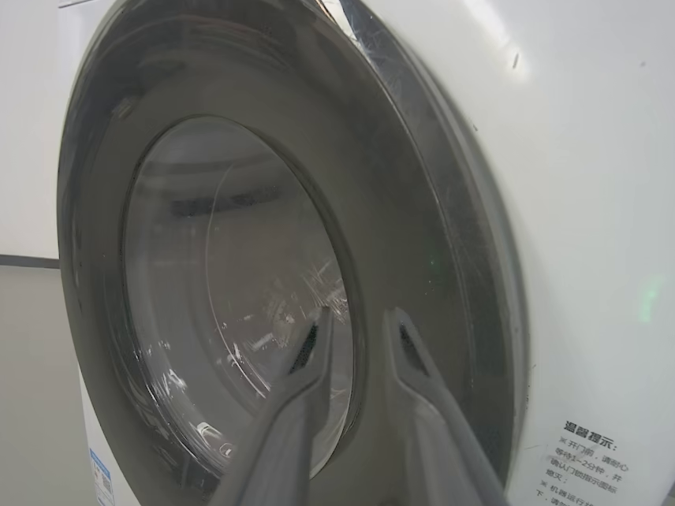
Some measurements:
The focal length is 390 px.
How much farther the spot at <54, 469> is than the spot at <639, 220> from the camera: 20.3 in.
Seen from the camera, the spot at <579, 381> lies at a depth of 5.8 in.
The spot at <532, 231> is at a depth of 6.0 in.
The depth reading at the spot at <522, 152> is 5.9 in.
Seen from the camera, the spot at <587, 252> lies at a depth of 5.6 in.
